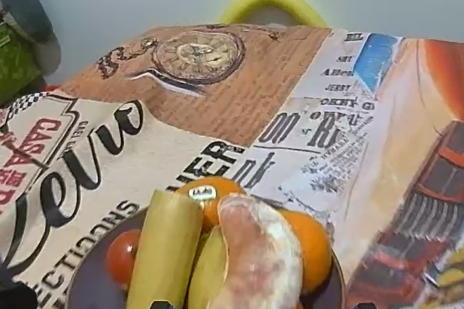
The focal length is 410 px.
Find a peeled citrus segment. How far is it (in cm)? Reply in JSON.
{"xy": [259, 294], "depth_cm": 21.1}
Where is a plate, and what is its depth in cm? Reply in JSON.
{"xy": [95, 296], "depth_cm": 27.4}
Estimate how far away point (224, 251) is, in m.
0.250
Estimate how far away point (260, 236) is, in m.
0.237
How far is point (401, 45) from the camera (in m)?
0.501
